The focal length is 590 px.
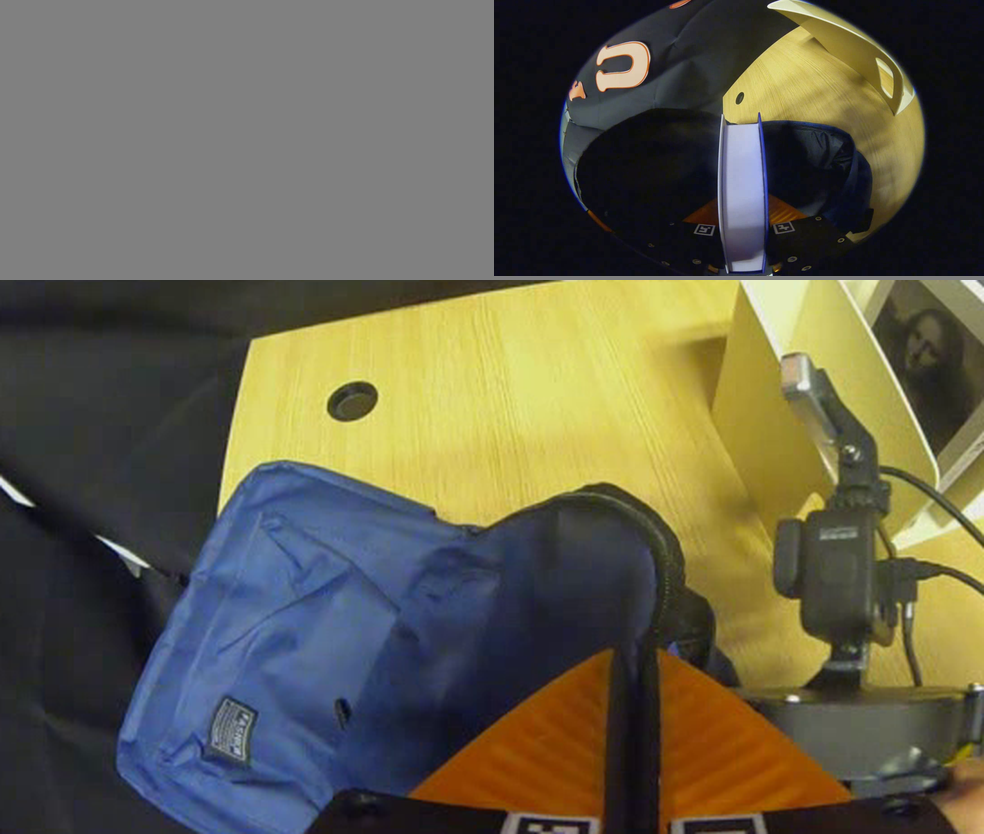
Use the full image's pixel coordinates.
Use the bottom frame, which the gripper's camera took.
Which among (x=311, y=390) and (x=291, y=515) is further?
(x=311, y=390)

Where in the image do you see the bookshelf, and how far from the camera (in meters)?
(755, 382), 0.394 meters

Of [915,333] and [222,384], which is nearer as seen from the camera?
[915,333]

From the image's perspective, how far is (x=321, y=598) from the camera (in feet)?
1.231

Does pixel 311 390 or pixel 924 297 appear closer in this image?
pixel 924 297

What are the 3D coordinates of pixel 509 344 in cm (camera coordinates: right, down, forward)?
(1.4, -26.4, 59.4)

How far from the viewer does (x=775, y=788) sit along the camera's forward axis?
87mm

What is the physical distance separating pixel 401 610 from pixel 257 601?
0.326 ft

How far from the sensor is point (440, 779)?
0.101 meters

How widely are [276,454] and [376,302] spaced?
22.7 centimetres

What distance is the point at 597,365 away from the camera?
22.40 inches

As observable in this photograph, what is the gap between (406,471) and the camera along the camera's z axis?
21.60 inches

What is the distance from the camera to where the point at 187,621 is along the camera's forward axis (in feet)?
1.169

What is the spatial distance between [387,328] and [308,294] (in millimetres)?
109

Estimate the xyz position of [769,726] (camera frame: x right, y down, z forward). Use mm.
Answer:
(53, 43, 105)

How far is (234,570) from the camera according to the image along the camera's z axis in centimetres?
37.7

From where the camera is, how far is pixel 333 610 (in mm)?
374

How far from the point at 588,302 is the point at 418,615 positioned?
47.6 cm

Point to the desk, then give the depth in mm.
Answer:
(533, 392), 565 mm
